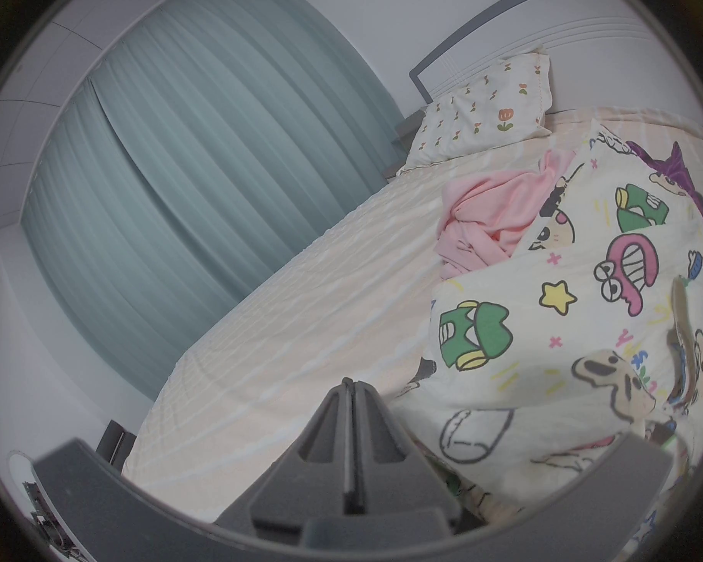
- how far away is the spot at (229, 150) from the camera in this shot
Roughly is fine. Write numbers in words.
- Ninety-one centimetres
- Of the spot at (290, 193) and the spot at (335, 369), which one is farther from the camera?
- The spot at (290, 193)
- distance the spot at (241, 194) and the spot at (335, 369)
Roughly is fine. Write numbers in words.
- One hundred eighteen centimetres
